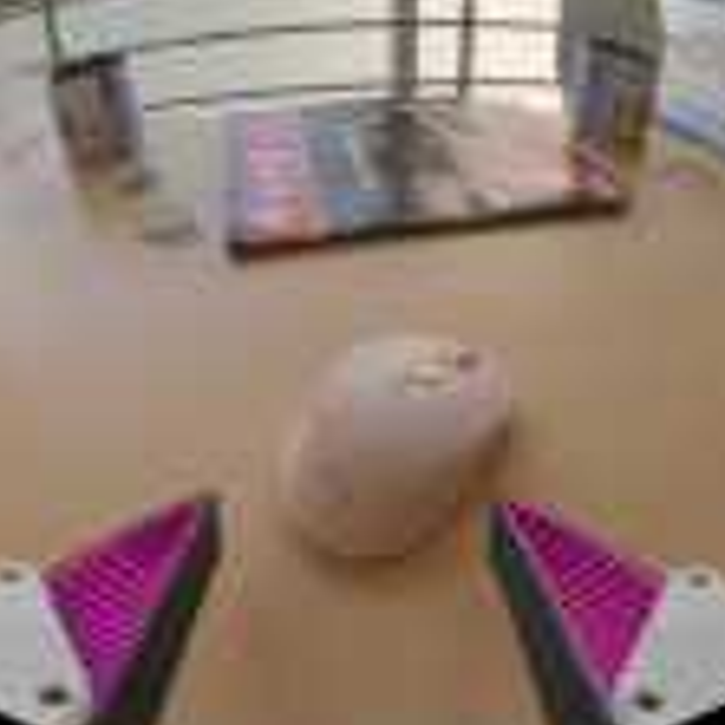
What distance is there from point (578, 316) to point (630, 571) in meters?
0.212

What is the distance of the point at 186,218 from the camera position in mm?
366

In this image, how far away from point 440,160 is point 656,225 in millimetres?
166

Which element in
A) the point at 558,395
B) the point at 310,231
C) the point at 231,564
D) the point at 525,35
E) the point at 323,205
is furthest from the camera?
the point at 525,35

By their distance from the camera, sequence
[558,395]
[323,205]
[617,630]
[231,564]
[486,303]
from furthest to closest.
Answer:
[323,205] > [486,303] > [558,395] > [231,564] > [617,630]

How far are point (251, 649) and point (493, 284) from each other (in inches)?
9.00

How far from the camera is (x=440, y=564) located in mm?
209

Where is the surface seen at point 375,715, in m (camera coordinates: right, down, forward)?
(0.005, 0.123, 0.170)

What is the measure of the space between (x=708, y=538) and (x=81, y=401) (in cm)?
29.8

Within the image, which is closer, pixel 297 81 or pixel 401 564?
pixel 401 564

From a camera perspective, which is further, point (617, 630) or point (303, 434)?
point (303, 434)

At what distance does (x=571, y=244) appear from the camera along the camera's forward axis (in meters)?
0.342

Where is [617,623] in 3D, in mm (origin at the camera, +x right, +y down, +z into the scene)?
(47, 50, 90)

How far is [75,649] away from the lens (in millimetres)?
78

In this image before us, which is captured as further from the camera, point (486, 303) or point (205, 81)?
point (205, 81)

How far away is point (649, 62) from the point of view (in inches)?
15.13

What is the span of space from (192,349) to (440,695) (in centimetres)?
20.1

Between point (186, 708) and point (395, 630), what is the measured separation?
81mm

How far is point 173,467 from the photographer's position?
23.9 cm

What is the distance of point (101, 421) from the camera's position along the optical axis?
0.254 metres

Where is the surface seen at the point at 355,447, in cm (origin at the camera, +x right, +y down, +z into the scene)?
(-0.2, 3.1, 20.5)

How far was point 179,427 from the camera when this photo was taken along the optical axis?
0.829 feet

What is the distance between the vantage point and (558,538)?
0.129 meters
